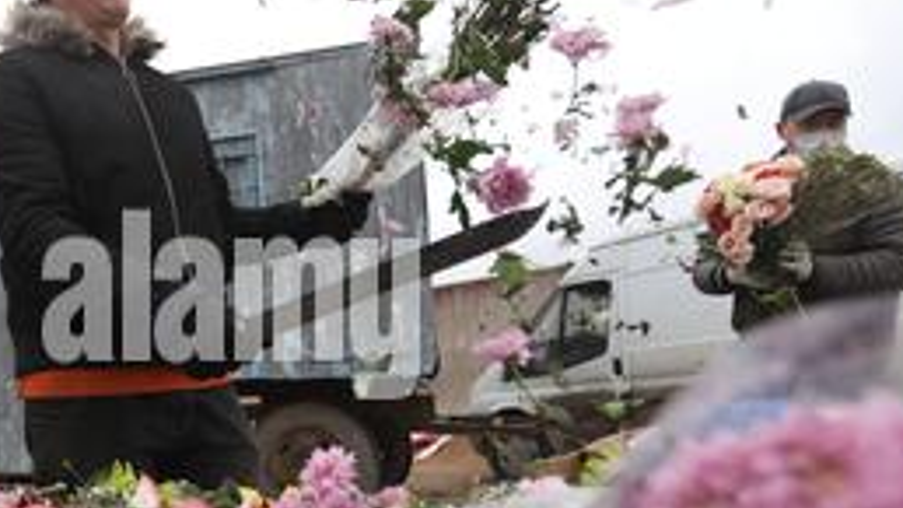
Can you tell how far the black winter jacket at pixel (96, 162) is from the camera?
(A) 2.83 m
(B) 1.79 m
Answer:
A
